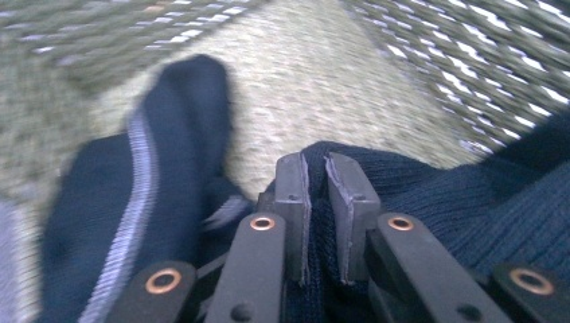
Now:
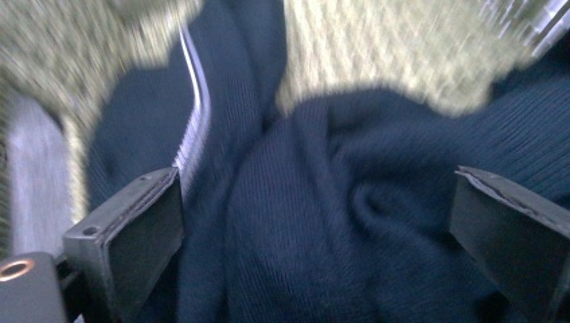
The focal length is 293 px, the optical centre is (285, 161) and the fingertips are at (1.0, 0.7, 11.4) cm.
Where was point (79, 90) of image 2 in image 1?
[32, 178]
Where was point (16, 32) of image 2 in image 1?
out of view
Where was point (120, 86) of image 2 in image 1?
[78, 160]
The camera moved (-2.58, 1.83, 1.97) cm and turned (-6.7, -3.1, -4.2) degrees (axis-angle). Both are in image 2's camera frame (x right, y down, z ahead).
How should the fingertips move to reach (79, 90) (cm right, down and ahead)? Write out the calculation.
Same point in image 1: (32, 178)
Lens distortion: small
With the camera's turn undone = (32, 178) rotated by (6.7, 3.1, 4.2) degrees = (58, 126)
Shift in y = 126 − 90 = 36 px
Pixels from centre = 126 − 161 = -35 px
Depth = (focal length × move down − pixels from centre × move ahead) ÷ shift = (293 × 1.83 − (-35) × 1.97) ÷ 36 = (536.19 − (-68.95)) ÷ 36 = 605.14 ÷ 36 = 16.8 cm
Right of the camera = (x − centre x) × depth ÷ focal length = (79 − 285) × 16.8 ÷ 293 = -11.8 cm
Down from the camera = (y − centre y) × depth ÷ focal length = (90 − 161) × 16.8 ÷ 293 = -4.1 cm
Offset = (right, down, depth) − fingertips = (-11.8, -4.1, 16.8) − (1.0, 0.7, 11.4) = (-12.8, -4.8, 5.4) cm
Between the fingers? no
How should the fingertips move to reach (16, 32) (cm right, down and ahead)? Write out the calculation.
Same point in image 1: out of view, so can't triangulate
Estimated depth ≈ 13.5 cm
Right of the camera = (x − centre x) × depth ÷ focal length = (16 − 285) × 13.5 ÷ 293 = -12.4 cm
Down from the camera = (y − centre y) × depth ÷ focal length = (32 − 161) × 13.5 ÷ 293 = -5.9 cm
Offset = (right, down, depth) − fingertips = (-12.4, -5.9, 13.5) − (1.0, 0.7, 11.4) = (-13.4, -6.6, 2.1) cm
Between the fingers? no
